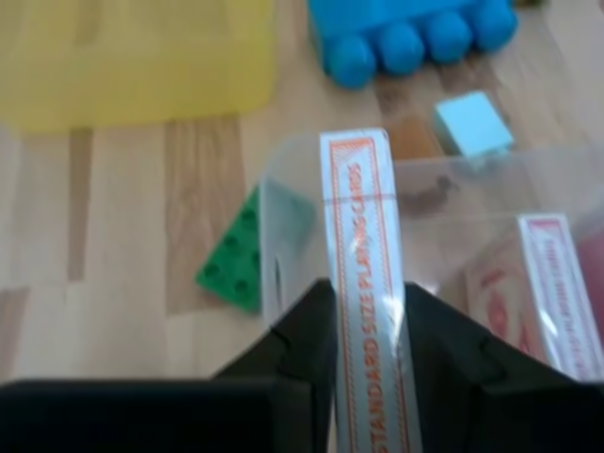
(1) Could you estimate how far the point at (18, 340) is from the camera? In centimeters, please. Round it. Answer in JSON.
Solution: {"estimate_cm": 21}
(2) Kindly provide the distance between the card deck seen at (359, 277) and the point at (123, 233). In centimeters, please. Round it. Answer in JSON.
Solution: {"estimate_cm": 18}
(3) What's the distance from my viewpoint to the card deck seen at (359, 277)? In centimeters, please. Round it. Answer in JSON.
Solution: {"estimate_cm": 9}
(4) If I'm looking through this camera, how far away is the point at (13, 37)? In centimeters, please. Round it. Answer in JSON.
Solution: {"estimate_cm": 28}
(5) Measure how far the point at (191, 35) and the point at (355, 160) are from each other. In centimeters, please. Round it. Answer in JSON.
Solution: {"estimate_cm": 23}
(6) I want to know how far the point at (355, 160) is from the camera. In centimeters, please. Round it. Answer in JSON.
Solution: {"estimate_cm": 11}
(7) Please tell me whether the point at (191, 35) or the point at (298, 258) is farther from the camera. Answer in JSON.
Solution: {"estimate": "point at (191, 35)"}
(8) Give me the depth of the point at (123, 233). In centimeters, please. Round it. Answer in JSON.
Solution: {"estimate_cm": 23}
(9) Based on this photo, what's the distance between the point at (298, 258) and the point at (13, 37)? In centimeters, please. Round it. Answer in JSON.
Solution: {"estimate_cm": 24}
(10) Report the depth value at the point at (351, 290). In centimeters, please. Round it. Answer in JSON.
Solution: {"estimate_cm": 9}
